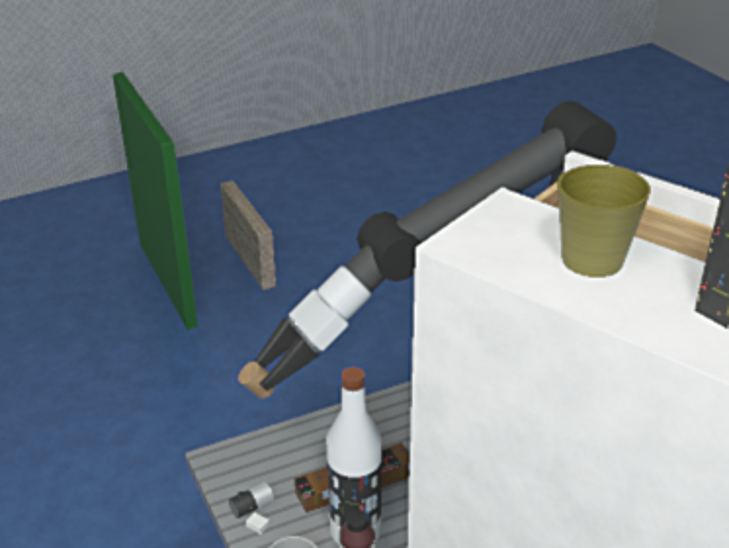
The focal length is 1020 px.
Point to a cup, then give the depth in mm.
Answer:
[593, 228], 944 mm

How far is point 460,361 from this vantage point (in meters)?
1.06

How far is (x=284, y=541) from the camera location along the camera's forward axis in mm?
1358

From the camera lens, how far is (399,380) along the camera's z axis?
2.96 m

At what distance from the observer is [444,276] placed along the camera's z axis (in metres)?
1.01

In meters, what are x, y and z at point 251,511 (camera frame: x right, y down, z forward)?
(-0.171, 0.360, 1.527)

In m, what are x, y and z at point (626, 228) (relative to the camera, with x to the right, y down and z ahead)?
(0.236, -0.041, 0.946)

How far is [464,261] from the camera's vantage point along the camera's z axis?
39.72 inches

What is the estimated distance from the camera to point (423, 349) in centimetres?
108.6

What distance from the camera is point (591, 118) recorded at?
1.48 meters

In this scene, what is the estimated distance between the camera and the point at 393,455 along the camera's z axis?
1591mm
